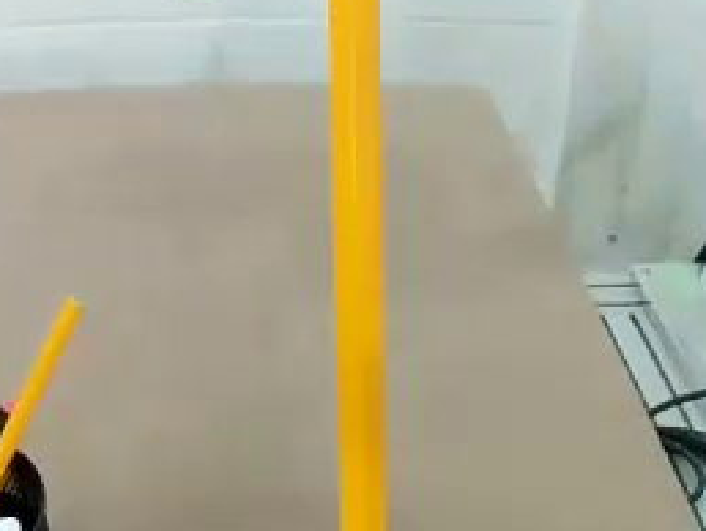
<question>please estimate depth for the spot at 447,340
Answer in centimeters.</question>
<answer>58.9 cm</answer>
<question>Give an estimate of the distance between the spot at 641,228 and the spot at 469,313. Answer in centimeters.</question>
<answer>159.0 cm</answer>
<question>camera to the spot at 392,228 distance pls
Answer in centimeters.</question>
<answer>69.8 cm</answer>
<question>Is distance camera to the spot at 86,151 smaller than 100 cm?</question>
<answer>yes</answer>
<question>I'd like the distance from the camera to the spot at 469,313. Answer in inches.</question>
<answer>24.2 in</answer>
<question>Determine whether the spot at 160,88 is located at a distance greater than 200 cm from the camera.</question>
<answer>no</answer>
